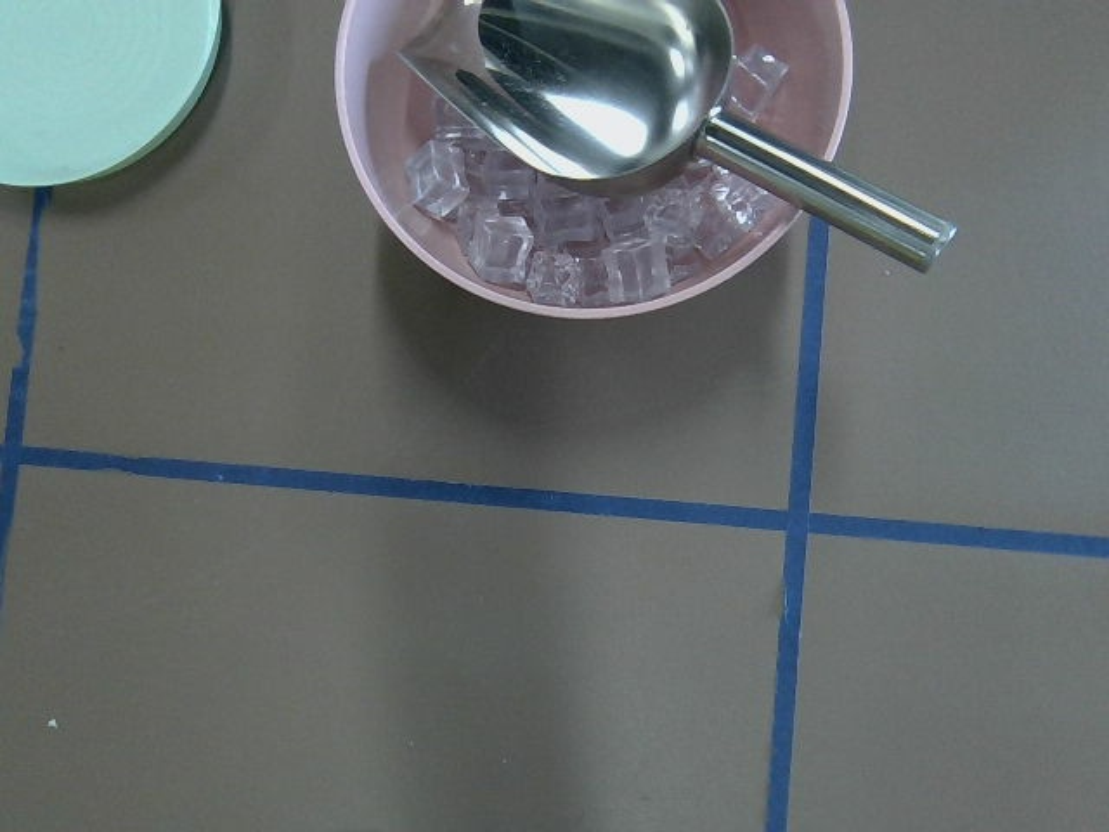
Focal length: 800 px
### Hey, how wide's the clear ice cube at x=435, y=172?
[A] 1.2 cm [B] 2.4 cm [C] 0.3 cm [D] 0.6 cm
B

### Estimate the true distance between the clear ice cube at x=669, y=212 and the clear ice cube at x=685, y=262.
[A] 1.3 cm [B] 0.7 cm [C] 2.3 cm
C

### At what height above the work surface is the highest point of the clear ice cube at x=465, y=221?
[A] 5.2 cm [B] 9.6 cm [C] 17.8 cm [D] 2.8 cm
A

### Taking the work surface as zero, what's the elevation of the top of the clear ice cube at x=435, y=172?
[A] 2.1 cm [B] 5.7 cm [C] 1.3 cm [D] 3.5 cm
B

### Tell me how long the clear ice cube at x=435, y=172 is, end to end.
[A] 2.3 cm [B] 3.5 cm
B

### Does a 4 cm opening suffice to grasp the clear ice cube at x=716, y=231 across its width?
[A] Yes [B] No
A

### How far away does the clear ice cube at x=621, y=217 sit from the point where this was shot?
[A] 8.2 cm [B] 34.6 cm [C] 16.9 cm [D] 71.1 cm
B

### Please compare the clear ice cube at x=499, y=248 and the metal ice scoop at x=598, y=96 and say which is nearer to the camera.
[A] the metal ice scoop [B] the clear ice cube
A

